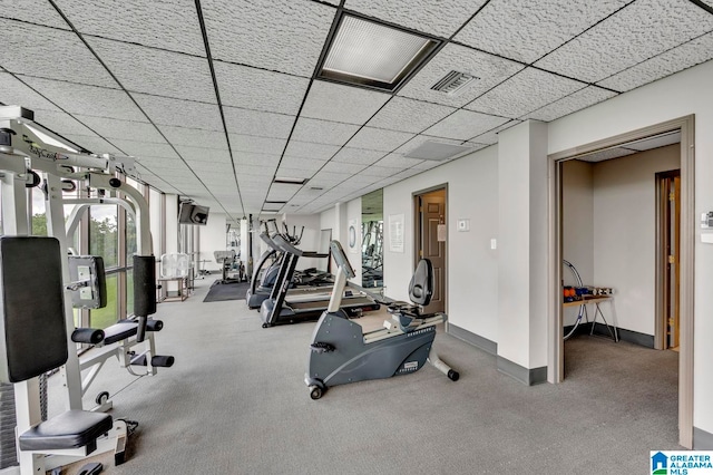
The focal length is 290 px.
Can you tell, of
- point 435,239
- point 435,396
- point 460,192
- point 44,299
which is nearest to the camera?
point 44,299

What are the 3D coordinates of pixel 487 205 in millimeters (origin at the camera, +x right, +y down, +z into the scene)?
(1613, -391, 3615)

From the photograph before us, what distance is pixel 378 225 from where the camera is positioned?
27.4 ft

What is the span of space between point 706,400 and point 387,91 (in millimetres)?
2873

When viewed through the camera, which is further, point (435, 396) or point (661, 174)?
point (661, 174)

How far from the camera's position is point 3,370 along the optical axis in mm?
1338

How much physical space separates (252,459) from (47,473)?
1.15 m

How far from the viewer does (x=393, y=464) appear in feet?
5.79

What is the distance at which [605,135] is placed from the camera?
7.78 feet

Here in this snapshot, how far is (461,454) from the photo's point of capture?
1843 millimetres

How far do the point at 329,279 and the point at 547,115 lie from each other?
6744 mm

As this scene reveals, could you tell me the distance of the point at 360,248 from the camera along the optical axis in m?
7.91

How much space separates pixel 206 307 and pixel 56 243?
4.94m

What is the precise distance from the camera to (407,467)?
5.69ft

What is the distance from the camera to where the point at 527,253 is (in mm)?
2729

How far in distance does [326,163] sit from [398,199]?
191 cm

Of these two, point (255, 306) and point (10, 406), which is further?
point (255, 306)

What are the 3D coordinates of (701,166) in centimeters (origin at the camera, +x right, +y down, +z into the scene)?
(214, -44, 182)

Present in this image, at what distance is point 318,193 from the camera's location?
6.99 metres

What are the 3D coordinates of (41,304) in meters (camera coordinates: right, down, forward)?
(-1.58, 0.34, 1.47)

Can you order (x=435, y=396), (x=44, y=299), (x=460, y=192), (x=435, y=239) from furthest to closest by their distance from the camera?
(x=435, y=239) → (x=460, y=192) → (x=435, y=396) → (x=44, y=299)

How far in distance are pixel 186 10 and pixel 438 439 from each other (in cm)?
283

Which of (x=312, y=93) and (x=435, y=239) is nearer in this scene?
(x=312, y=93)
